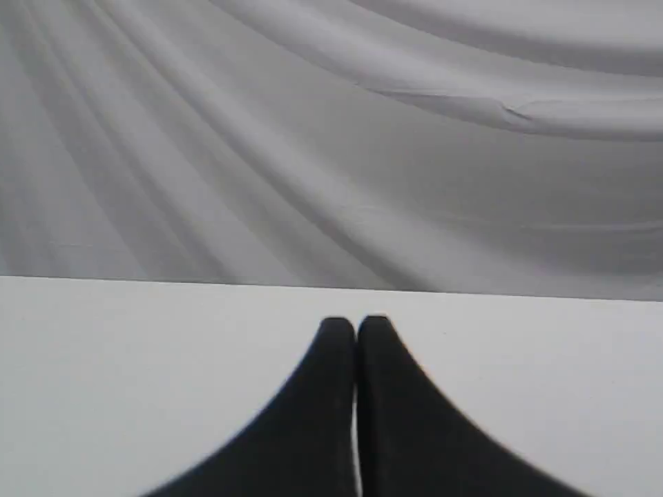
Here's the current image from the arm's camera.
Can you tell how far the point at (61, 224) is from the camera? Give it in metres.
1.21 m
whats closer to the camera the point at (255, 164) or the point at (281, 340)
the point at (281, 340)
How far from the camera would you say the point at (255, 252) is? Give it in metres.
1.26 m
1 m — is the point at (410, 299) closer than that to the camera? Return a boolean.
true
